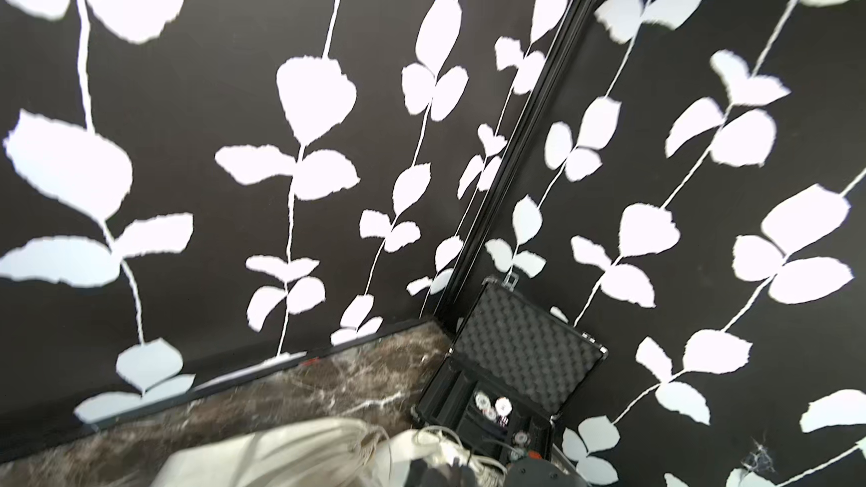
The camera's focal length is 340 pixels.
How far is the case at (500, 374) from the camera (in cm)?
80.1
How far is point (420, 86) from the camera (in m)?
0.536
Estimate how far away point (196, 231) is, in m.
0.445
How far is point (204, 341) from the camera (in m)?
0.553
